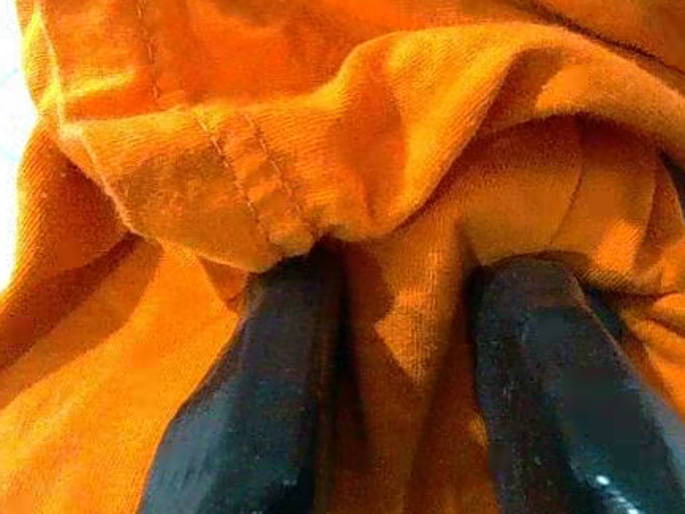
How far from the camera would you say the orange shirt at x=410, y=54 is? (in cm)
roughly 8.1 centimeters

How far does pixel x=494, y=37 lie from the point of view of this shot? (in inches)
roughly 3.1 inches

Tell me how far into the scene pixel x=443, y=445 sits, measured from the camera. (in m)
roughly 0.087 meters

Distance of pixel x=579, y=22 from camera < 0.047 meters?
no

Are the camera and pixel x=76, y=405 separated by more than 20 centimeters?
no

